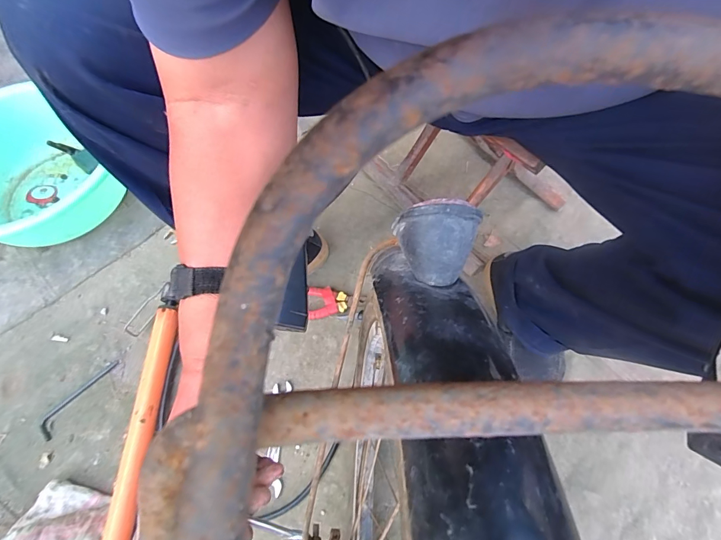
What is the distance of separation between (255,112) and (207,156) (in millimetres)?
47

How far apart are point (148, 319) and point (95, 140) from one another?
385 mm

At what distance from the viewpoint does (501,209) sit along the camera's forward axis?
748 millimetres

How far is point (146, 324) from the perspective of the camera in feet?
2.082

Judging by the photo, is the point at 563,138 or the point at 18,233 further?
the point at 18,233

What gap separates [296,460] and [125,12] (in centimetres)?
54.5

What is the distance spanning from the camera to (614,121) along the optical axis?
286mm

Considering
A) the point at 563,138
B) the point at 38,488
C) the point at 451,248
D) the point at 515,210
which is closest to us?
the point at 451,248

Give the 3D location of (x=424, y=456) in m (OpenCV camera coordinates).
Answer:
(0.021, 0.061, 0.123)

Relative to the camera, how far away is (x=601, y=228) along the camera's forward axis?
0.718 m

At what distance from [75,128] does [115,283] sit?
438mm

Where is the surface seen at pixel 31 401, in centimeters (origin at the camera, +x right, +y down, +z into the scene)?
(-51.7, 20.7, 58.7)

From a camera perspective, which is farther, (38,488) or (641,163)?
(38,488)

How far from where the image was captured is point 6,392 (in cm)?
59.4

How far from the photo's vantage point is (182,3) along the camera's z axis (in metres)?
0.194

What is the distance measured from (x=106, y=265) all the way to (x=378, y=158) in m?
0.561

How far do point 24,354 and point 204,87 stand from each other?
64.3 centimetres

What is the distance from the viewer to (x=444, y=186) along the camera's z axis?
0.774 m

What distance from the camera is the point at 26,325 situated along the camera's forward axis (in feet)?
2.112

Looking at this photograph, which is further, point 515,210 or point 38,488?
point 515,210

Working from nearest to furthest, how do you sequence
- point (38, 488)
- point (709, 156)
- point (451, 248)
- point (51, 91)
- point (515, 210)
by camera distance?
point (451, 248) < point (709, 156) < point (51, 91) < point (38, 488) < point (515, 210)

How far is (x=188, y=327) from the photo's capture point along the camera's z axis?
28.6cm

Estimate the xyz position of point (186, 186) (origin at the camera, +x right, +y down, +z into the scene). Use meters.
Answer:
(-0.127, -0.061, 0.274)
